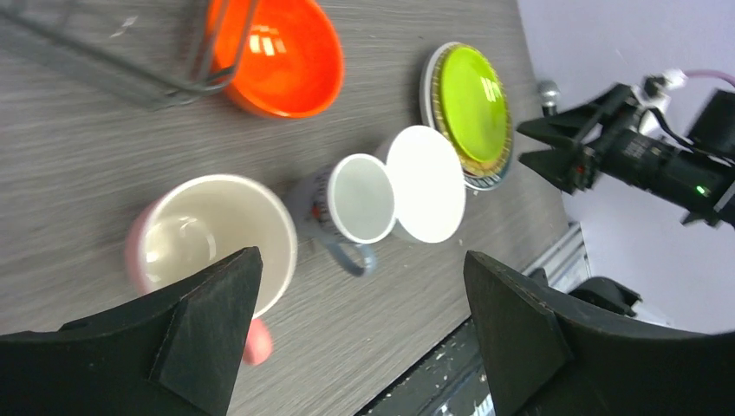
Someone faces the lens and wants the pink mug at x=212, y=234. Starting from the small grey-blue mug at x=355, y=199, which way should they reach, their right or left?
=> Right
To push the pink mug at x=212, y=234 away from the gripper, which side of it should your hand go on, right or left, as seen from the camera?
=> Right
